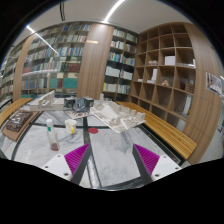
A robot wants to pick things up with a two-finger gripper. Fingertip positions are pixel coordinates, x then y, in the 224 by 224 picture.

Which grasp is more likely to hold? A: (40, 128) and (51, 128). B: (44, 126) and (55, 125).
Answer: B

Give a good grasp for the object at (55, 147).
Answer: [[45, 126], [54, 125]]

